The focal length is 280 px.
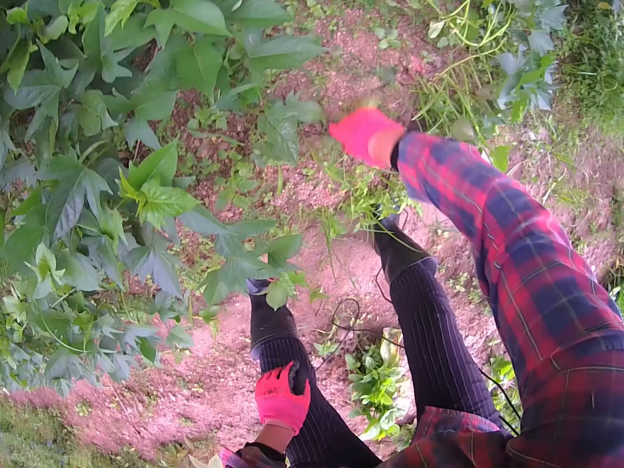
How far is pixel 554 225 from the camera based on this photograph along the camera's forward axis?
0.183 meters

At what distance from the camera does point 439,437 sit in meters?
0.200

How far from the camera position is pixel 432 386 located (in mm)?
386

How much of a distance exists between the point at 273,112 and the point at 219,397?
1.100 meters

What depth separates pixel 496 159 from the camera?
1.518ft

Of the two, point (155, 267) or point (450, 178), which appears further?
point (155, 267)

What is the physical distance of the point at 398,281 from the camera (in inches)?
23.99

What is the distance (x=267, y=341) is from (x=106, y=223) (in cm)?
47.8

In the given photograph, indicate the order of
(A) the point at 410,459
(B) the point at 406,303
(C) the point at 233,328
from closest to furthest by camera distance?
(A) the point at 410,459 < (B) the point at 406,303 < (C) the point at 233,328

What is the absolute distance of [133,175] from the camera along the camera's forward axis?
0.833ft

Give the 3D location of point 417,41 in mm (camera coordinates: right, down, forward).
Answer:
(227, -428, 466)

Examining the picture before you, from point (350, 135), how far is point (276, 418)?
48.9 centimetres

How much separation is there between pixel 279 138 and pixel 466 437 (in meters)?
0.425

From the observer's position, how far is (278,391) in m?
0.409

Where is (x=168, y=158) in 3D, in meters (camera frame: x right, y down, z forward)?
(-0.163, -0.085, 0.273)

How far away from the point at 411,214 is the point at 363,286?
29.7 centimetres

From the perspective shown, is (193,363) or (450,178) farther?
(193,363)

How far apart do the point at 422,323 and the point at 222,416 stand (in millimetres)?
998

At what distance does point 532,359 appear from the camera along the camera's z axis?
5.16 inches

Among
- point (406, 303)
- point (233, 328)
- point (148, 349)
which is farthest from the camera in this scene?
point (233, 328)

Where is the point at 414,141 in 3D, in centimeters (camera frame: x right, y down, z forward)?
(13.1, -12.0, 32.3)

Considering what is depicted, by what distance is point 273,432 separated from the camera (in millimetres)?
374

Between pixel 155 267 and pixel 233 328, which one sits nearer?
pixel 155 267
